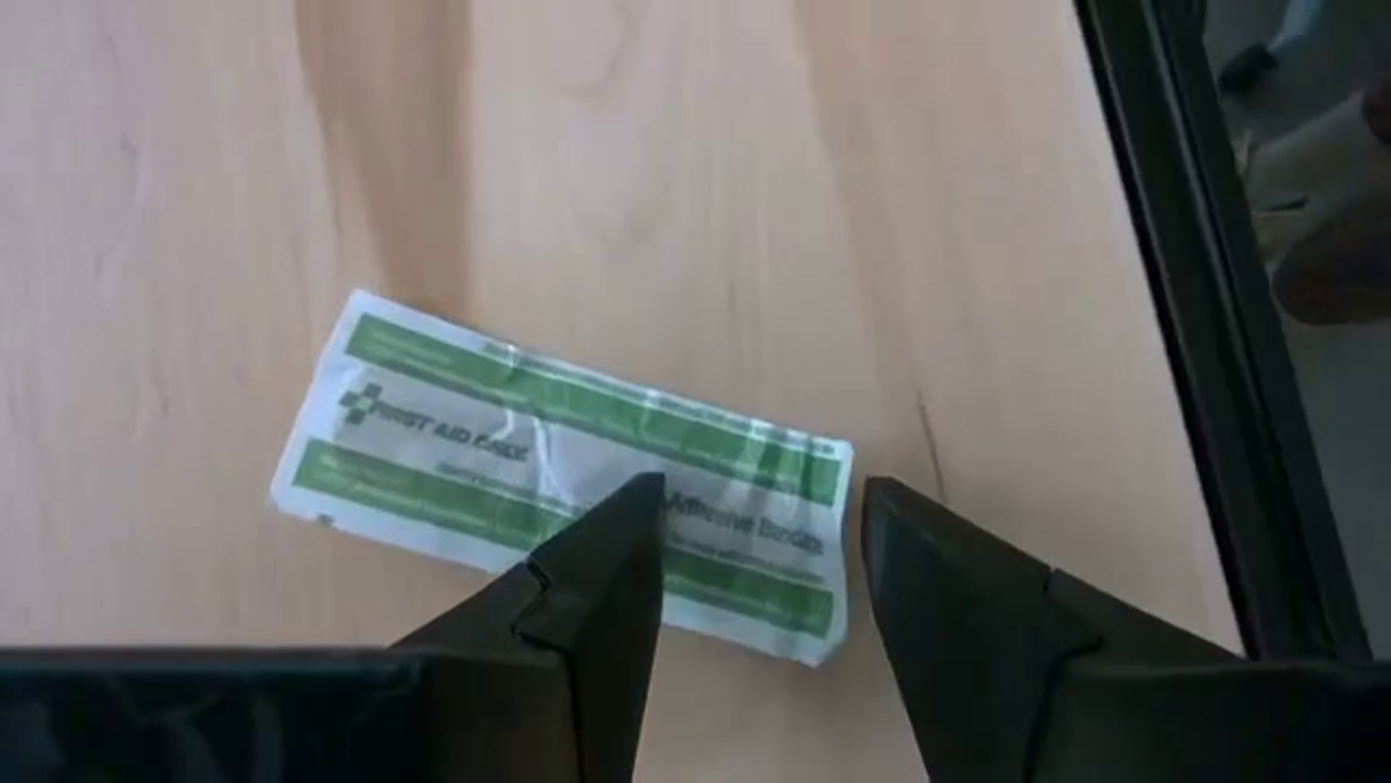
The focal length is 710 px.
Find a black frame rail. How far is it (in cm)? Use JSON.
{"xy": [1196, 327], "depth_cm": 12.2}
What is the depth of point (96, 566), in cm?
10.3
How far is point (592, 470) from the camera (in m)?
0.110
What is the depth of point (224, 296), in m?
0.107
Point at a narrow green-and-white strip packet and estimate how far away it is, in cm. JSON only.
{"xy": [553, 473], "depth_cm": 10.9}
